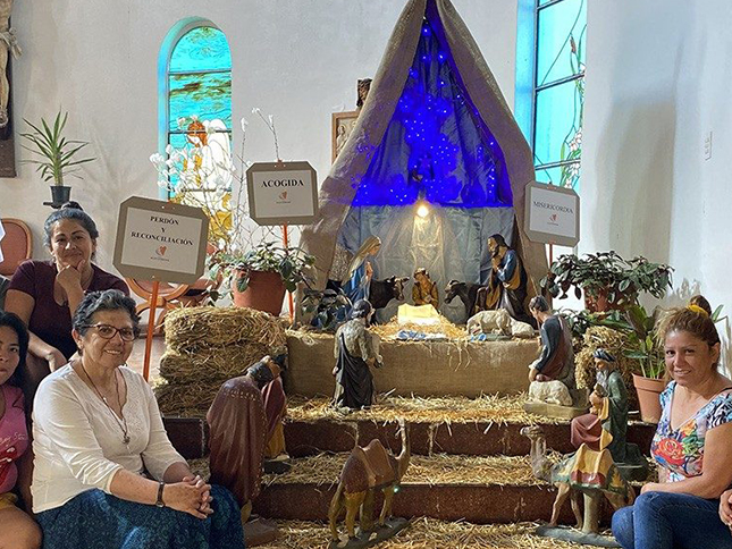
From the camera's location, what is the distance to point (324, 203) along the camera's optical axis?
17.9 feet

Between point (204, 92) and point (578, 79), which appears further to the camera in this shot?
point (204, 92)

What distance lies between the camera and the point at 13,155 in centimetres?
870

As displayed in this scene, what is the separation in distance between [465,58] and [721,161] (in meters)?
1.96

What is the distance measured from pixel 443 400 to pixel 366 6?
17.2 feet

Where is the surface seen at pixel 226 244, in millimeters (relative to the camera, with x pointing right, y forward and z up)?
(-1164, 6592, 252)

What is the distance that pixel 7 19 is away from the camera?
860cm

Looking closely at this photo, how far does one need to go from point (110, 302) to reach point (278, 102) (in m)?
6.09

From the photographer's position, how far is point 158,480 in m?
3.04

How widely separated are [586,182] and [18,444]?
4.98 meters

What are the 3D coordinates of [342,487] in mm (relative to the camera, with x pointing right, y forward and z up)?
(-97, 3239, -883)

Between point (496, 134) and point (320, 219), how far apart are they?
1415mm

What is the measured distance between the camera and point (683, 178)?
5074 mm

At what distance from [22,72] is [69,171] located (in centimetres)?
122

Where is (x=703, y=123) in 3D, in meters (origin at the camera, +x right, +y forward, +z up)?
(2.14, 4.83, 0.96)

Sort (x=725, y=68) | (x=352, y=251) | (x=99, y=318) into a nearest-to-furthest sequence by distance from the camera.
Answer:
1. (x=99, y=318)
2. (x=725, y=68)
3. (x=352, y=251)

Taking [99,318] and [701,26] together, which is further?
[701,26]

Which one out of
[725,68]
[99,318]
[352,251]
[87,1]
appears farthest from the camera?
[87,1]

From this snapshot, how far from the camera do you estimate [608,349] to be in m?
4.31

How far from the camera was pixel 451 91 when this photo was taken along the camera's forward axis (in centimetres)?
605

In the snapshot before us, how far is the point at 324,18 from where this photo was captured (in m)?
8.50

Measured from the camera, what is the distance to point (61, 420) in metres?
2.78

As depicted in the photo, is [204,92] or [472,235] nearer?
[472,235]
